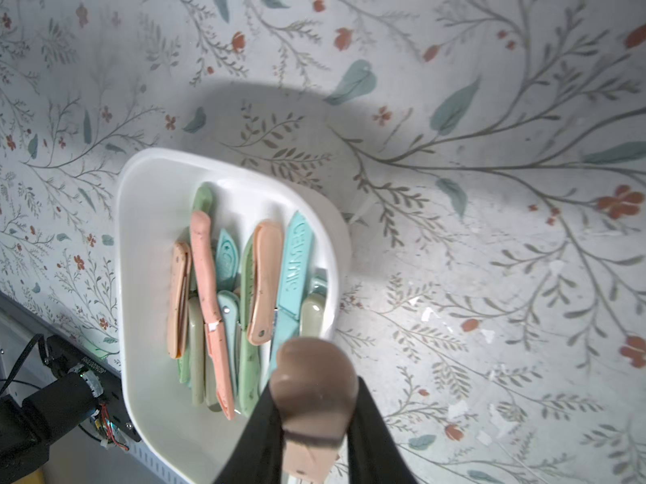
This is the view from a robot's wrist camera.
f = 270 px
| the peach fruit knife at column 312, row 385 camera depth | 75 mm |
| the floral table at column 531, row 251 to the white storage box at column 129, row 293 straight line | 273 mm |
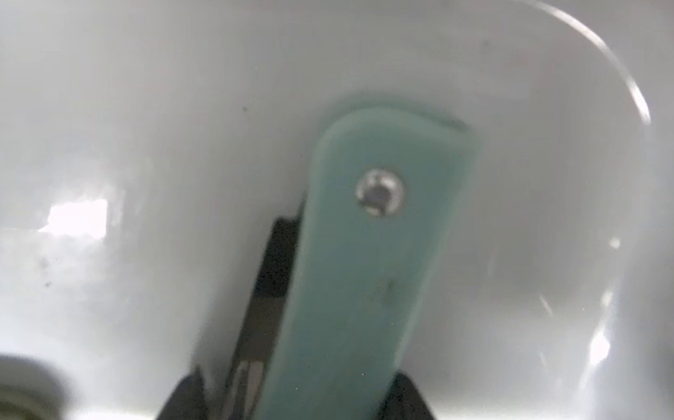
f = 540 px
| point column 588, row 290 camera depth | 97 mm |
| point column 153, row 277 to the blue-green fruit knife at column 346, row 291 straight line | 32 mm |
